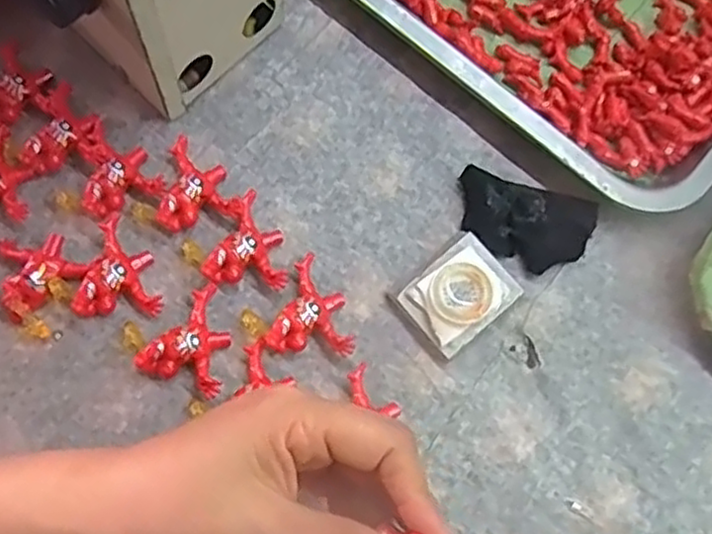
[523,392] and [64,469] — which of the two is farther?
[523,392]

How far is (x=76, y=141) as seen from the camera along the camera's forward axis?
1.106 feet

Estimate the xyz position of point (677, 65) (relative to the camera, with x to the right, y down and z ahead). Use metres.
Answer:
(0.161, -0.101, 0.366)

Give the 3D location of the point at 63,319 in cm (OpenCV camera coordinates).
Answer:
(-13.6, 2.5, 32.2)

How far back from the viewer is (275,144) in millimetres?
357

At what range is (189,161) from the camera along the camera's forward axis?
34.2 cm

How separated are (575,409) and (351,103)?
0.186m

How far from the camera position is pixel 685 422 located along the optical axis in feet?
1.103

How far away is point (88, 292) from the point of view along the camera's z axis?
31.3 centimetres

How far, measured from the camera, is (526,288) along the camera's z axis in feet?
1.141

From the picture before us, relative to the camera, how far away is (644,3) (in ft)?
1.292

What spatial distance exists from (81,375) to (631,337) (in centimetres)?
25.9

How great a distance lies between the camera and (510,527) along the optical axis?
0.318 meters

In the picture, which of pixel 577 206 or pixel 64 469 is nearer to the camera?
pixel 64 469

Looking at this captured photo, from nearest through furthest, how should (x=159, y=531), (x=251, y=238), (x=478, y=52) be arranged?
1. (x=159, y=531)
2. (x=251, y=238)
3. (x=478, y=52)

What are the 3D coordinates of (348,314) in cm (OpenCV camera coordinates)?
(-0.4, 2.3, 33.8)

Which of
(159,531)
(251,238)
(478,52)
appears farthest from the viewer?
(478,52)

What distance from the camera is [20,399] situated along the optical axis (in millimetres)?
312

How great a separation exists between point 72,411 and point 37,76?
0.168 metres

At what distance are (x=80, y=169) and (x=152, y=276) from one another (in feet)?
0.215

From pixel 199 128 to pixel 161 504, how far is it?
0.196 metres

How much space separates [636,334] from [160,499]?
23.4 centimetres
